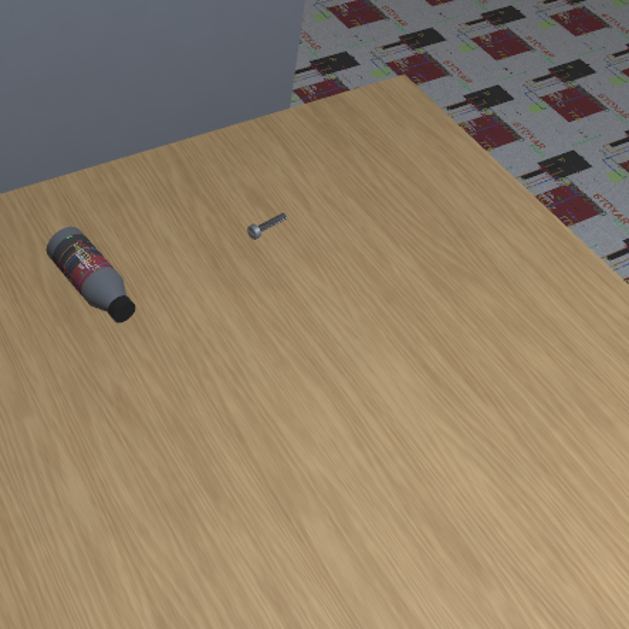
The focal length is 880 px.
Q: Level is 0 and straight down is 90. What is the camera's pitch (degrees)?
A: 49 deg
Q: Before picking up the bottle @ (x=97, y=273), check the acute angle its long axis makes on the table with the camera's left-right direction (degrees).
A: 49 deg
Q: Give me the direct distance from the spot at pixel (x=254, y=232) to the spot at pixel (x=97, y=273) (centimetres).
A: 21.9 cm
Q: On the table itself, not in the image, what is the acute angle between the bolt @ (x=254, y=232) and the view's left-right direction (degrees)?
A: 42 deg
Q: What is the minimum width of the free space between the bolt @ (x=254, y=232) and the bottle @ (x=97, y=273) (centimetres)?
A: 18.7 cm
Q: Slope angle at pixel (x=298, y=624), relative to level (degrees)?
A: 0 deg
